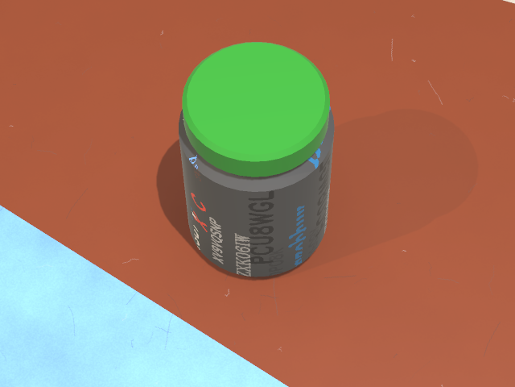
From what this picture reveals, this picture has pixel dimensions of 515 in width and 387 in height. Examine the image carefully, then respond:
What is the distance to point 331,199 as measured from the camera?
1.905ft

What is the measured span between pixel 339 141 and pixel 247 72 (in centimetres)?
11.3

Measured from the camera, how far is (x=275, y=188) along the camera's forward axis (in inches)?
19.35

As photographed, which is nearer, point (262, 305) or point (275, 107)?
point (275, 107)

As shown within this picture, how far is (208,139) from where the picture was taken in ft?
1.58

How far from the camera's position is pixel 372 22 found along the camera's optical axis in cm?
63.8

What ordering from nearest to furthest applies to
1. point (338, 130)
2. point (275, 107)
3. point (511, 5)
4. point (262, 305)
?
point (275, 107) → point (262, 305) → point (338, 130) → point (511, 5)

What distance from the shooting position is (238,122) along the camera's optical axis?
0.48 metres

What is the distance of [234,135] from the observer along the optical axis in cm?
48.1

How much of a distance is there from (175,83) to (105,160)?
56 millimetres

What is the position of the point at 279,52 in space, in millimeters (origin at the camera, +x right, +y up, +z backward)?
(9, 58, -503)

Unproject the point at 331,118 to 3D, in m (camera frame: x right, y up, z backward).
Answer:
(0.031, 0.031, -0.508)

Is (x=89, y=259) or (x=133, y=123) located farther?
(x=133, y=123)

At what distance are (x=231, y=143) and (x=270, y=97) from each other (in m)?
0.03

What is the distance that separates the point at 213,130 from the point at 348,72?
0.16 metres

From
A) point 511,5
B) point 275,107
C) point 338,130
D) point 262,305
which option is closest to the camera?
point 275,107

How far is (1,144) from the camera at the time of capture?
23.58 inches

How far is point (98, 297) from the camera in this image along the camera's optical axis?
55.4 centimetres

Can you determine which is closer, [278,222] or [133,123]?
[278,222]

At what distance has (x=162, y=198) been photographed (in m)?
0.58

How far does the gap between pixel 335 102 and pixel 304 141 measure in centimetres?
13.4

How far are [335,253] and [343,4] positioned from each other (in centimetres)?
15.0

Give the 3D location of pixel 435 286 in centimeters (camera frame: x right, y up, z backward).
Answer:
(8.1, -4.2, -55.6)
